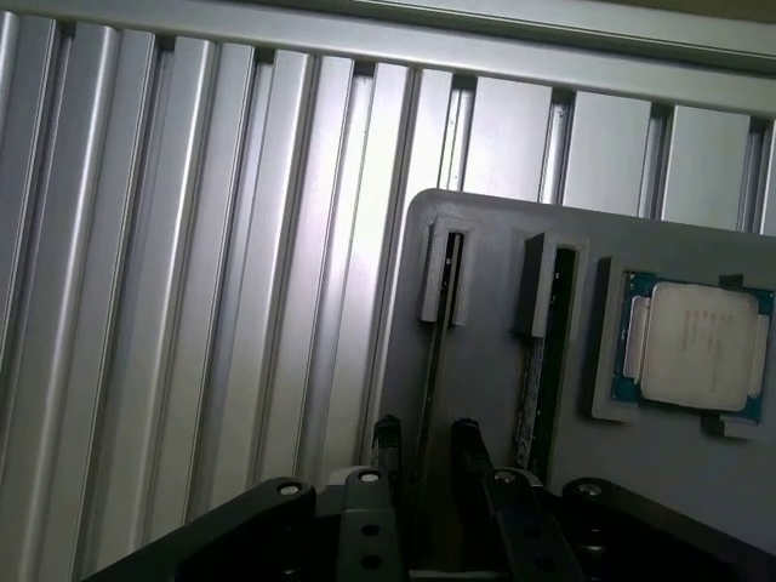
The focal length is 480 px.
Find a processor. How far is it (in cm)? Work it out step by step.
Location: (694, 344)
Edge pixels: (617, 335), (764, 356)
Size in the image = √((764 − 617)² + (356 − 335)²) = 148 px
Physical size ≈ 5.1 cm
Depth = focal length × physical size ÷ size in the image = 480 × 5.1 ÷ 148 = 16.5 cm
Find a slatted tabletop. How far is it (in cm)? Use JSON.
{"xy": [218, 303], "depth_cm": 18.5}
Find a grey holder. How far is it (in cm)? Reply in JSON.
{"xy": [485, 363], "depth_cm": 17.7}
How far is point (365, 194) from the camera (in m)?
0.187
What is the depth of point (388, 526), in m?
0.085
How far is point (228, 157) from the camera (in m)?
0.187
